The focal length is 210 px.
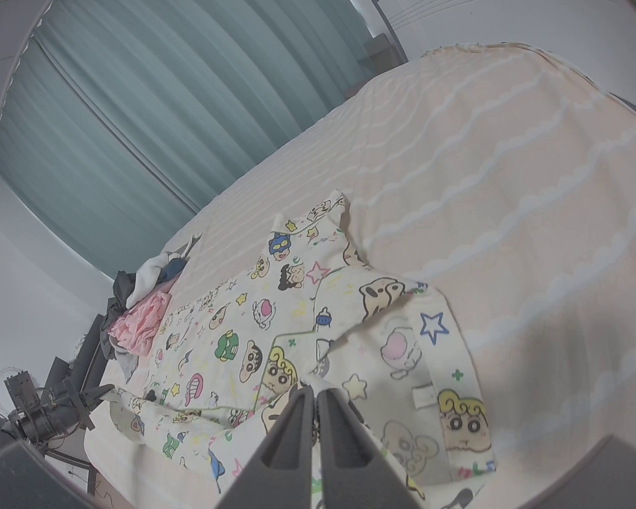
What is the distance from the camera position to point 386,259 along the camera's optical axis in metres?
0.232

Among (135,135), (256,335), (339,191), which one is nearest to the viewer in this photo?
(256,335)

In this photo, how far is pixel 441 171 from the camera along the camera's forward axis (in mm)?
248

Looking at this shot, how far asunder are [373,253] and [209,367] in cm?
27.9

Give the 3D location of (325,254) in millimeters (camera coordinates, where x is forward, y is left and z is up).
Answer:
(236, -8, 0)

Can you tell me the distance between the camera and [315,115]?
1.306 meters

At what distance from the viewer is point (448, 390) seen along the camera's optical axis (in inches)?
4.59

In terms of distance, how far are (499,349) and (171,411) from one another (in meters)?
0.377

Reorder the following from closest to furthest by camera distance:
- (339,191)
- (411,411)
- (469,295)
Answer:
(411,411)
(469,295)
(339,191)

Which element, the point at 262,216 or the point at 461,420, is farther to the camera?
the point at 262,216

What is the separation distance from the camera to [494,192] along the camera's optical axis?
181 millimetres

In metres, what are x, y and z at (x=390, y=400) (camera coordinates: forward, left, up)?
(0.131, -0.055, -0.106)

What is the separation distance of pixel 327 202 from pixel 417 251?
0.205m

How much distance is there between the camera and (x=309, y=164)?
610mm

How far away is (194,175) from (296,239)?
4.910ft

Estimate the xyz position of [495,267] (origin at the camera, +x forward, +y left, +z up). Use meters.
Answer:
(0.153, -0.154, -0.007)

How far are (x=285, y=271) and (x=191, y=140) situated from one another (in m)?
1.499

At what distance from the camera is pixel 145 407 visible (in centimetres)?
21.0

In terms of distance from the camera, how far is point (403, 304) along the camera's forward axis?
181mm

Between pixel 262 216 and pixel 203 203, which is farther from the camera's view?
pixel 203 203

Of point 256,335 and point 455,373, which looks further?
point 256,335

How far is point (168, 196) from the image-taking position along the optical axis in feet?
4.750

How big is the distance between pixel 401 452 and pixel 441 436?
3.0 cm
